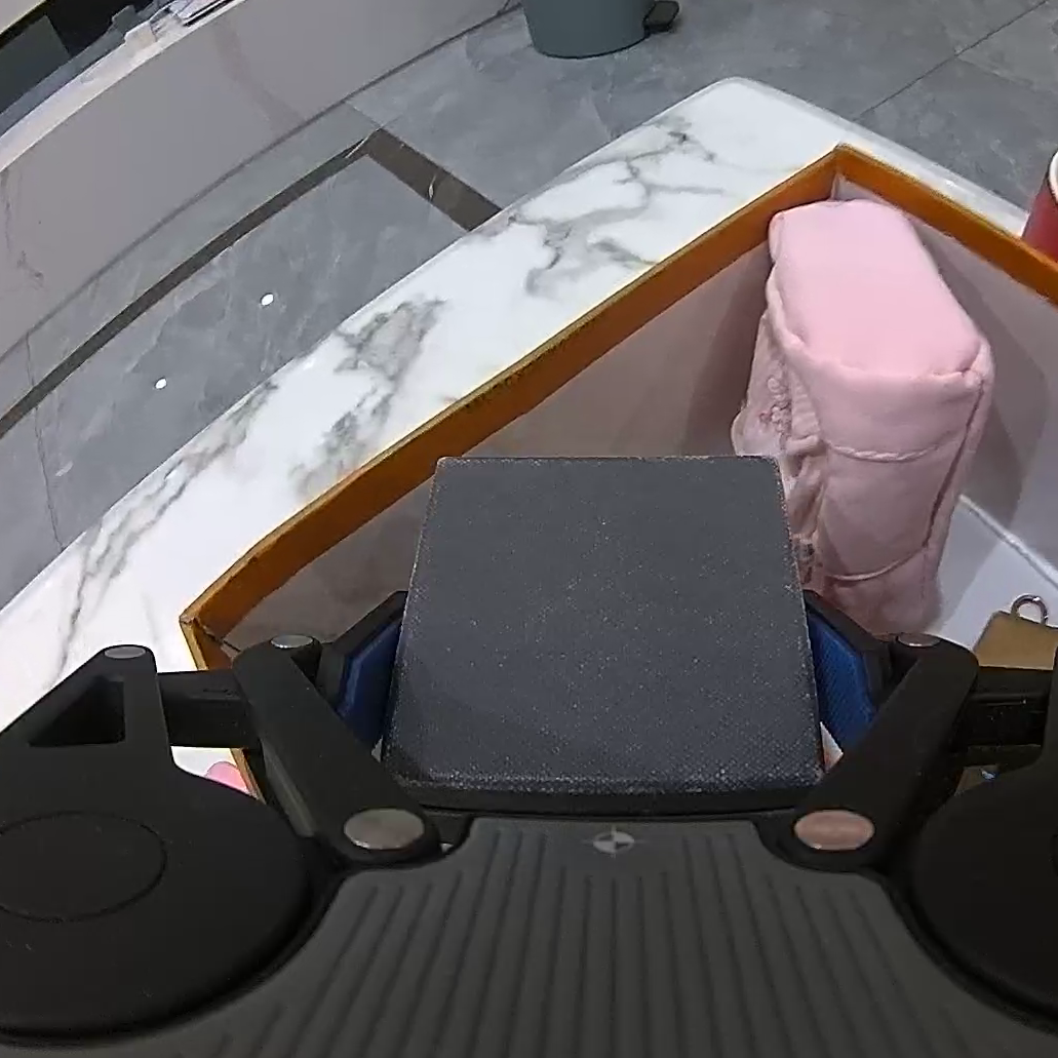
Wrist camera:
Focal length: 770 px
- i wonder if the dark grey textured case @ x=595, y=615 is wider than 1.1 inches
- Yes.
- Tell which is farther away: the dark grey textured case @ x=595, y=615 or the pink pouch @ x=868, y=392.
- The pink pouch.
